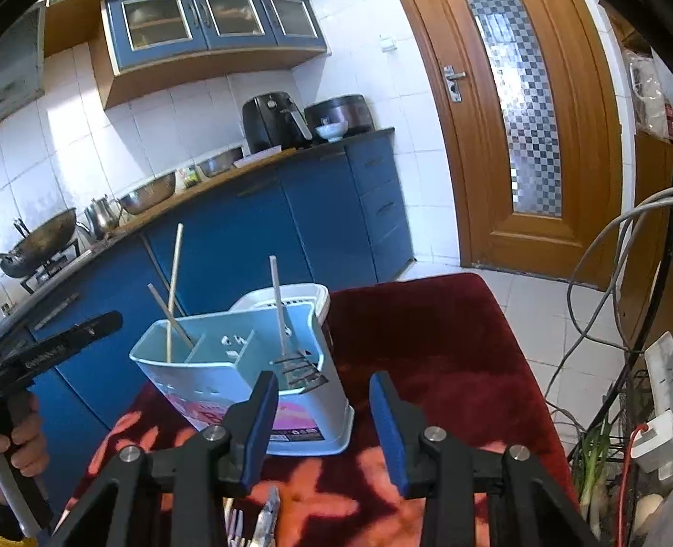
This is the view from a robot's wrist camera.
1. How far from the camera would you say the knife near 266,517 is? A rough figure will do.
177 millimeters
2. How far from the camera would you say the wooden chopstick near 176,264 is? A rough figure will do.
289 millimeters
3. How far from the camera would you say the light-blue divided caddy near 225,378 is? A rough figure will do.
196 millimeters
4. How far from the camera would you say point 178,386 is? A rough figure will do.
221 millimeters
